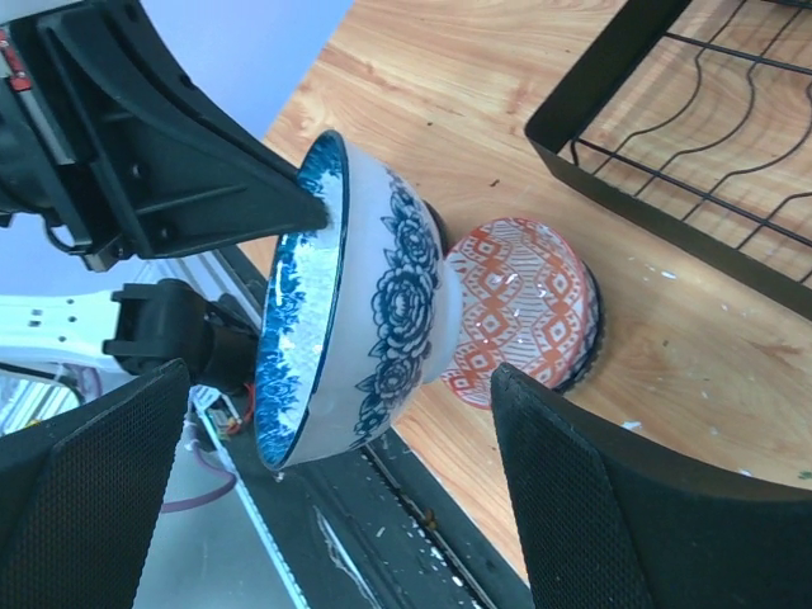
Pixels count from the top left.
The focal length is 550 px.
What's the approach distance from the fingertips to the raised bowl at pixel (379, 305)? Around 0.011 meters to go.
Would lining up on the raised bowl at pixel (379, 305) mean heading right? yes
